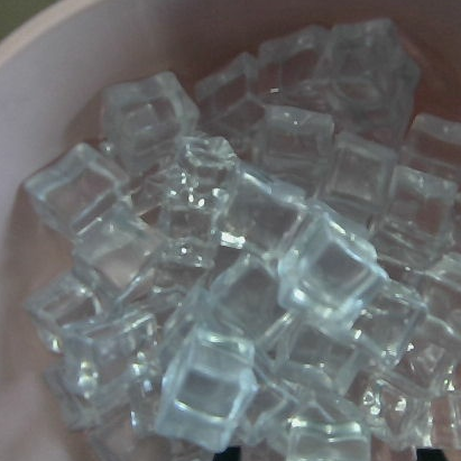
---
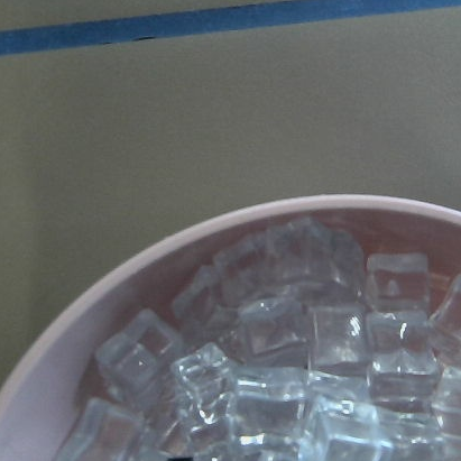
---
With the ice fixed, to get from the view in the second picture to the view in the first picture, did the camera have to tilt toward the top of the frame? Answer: no
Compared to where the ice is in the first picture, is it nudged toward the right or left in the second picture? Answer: right
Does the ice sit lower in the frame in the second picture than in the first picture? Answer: yes
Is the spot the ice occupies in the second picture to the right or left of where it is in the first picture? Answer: right
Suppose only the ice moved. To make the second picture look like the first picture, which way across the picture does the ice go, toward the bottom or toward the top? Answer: toward the top
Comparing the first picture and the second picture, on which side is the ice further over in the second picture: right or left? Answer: right
